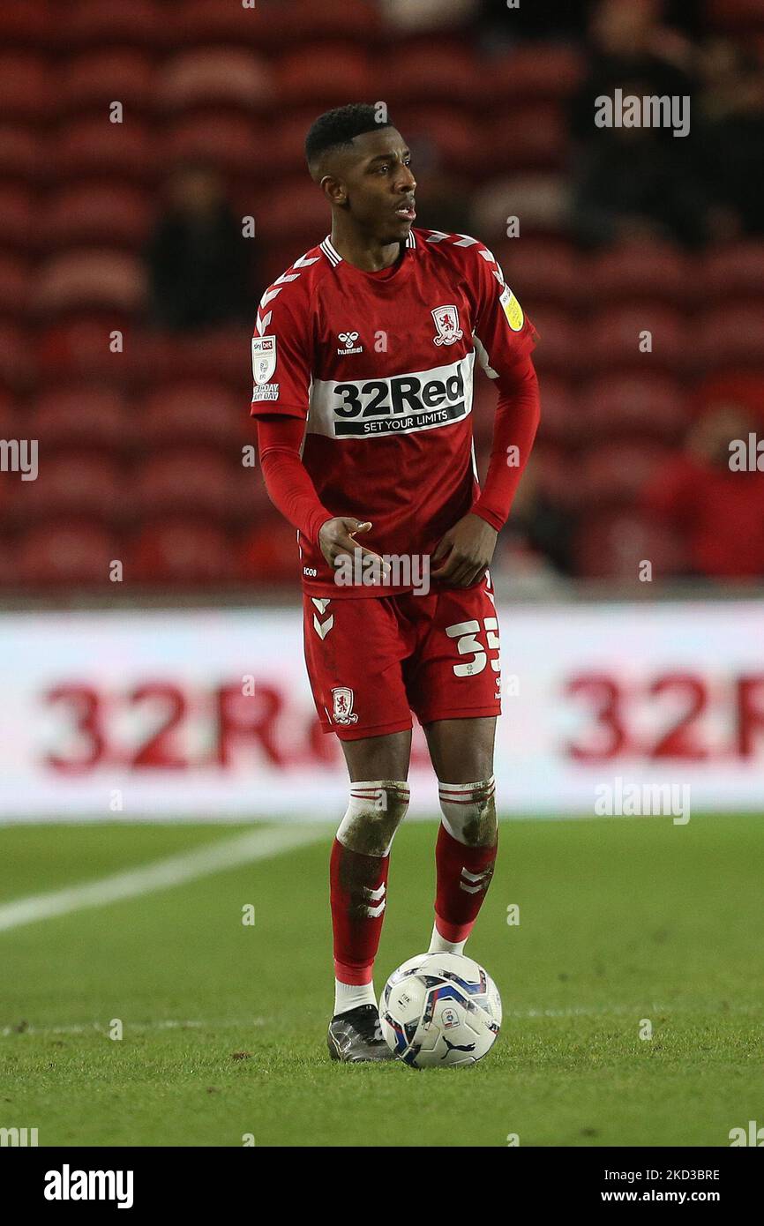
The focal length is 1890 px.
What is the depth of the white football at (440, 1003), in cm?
444.9
